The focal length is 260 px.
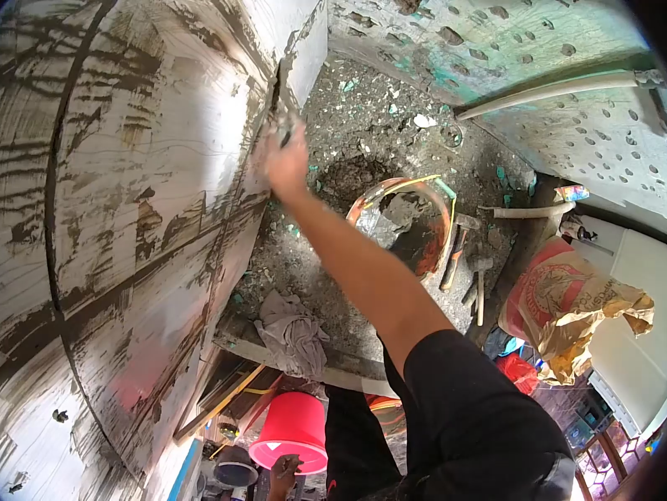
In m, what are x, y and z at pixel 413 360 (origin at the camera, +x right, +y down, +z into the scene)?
(0.084, 0.112, 0.239)

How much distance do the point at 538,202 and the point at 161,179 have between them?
1081mm

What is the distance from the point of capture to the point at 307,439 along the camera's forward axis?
80.9 centimetres

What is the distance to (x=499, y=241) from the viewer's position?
32.33 inches

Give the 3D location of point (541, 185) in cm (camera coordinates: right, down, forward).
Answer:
(82.0, -25.0, 73.4)

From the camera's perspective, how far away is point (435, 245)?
2.189ft

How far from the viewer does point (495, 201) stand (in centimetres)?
78.8

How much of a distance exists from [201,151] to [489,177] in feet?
2.90

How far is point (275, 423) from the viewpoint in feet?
2.93

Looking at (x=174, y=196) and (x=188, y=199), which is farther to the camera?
(x=188, y=199)

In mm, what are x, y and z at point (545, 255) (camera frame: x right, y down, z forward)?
(654, 12, 589)

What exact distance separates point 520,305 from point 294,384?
968 millimetres

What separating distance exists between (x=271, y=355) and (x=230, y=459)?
1.13 m

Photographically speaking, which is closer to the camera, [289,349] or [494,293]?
[289,349]

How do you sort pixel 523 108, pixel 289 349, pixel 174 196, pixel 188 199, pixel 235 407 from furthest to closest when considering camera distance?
pixel 235 407 > pixel 289 349 > pixel 523 108 > pixel 188 199 > pixel 174 196

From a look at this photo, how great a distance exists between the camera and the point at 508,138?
2.135ft

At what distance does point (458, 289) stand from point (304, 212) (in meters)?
0.76

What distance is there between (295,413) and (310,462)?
0.33 meters

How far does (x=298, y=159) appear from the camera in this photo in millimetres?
353

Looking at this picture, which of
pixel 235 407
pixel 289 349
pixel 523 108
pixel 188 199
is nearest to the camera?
pixel 188 199

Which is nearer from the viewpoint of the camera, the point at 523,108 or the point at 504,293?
the point at 523,108

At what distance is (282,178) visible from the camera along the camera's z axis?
34.7 cm

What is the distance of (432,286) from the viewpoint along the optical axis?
2.844ft
